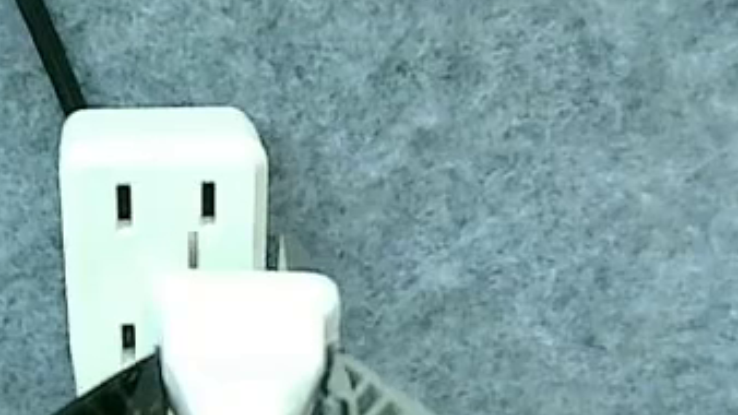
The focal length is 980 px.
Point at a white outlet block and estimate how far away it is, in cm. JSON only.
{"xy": [158, 206], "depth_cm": 14.3}
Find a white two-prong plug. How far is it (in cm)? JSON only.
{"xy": [247, 378], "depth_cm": 12.3}
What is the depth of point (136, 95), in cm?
15.9
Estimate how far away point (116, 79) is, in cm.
15.9
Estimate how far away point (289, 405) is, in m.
0.122
